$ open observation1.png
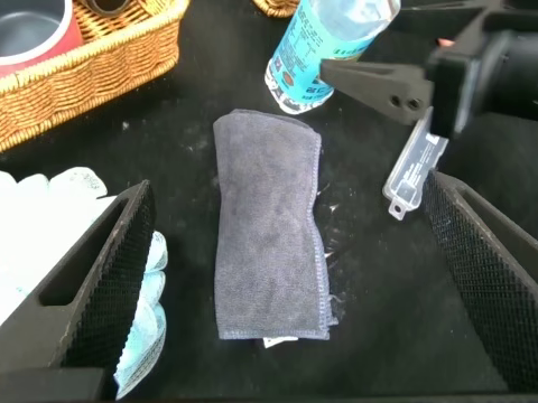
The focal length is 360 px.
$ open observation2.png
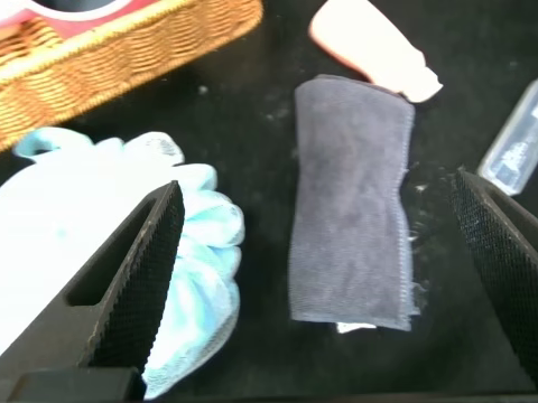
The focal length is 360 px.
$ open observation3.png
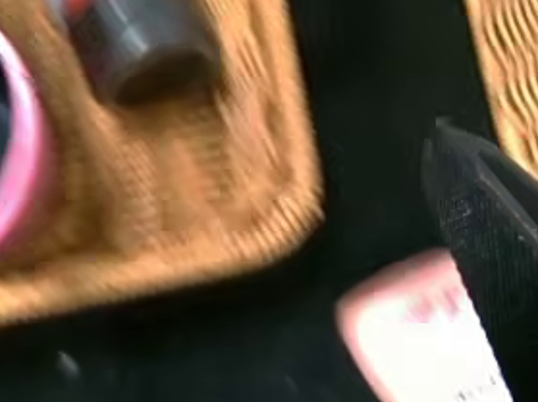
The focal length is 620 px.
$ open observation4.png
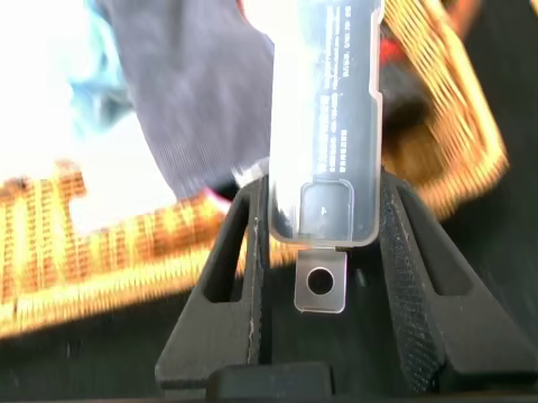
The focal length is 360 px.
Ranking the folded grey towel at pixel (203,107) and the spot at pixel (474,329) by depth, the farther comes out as the folded grey towel at pixel (203,107).
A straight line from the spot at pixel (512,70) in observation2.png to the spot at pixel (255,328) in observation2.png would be 33.7 cm long.
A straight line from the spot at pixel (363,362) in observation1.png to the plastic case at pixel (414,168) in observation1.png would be 19.3 cm long.
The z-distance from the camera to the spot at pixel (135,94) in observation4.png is 20.3 cm.
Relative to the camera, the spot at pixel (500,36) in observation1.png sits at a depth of 19.3 cm.
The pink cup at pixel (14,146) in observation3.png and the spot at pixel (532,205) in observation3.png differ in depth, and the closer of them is the spot at pixel (532,205) in observation3.png.
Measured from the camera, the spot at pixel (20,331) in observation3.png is 22.3 cm away.
